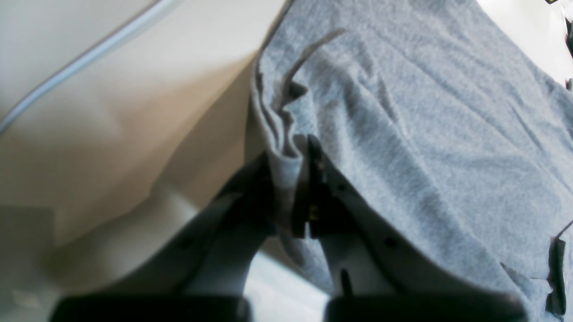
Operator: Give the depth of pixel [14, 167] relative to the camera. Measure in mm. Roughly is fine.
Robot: 121 mm, roughly.
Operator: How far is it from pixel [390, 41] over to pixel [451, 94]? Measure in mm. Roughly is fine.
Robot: Approximately 76 mm.
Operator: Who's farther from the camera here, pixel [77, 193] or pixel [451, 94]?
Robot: Pixel [451, 94] lies farther out.
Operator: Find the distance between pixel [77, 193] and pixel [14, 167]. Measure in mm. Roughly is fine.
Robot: Estimated: 32 mm.
